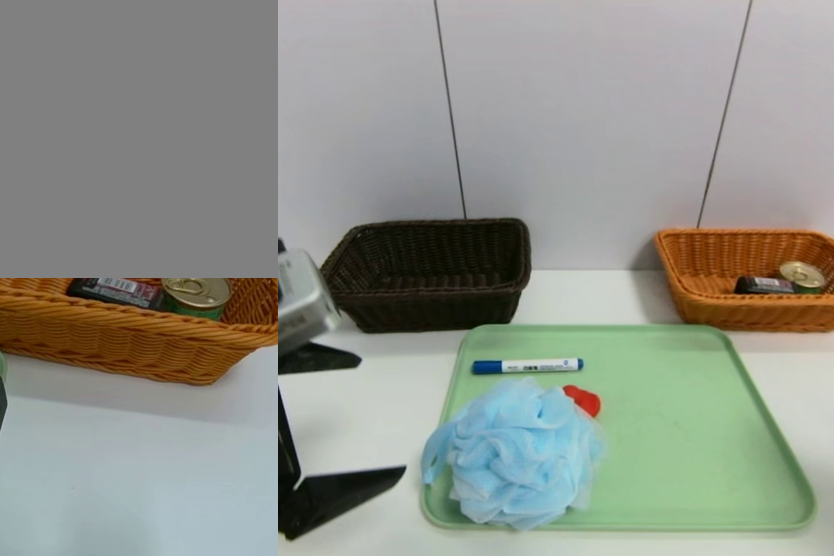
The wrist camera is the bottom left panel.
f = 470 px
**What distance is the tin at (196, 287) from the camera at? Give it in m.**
0.429

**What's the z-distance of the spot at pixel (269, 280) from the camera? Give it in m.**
0.391

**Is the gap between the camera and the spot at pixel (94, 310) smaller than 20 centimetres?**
No.

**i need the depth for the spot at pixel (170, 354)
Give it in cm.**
37.2

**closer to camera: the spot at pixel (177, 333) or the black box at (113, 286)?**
spot at pixel (177, 333)

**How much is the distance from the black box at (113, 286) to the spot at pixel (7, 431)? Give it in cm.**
14.9

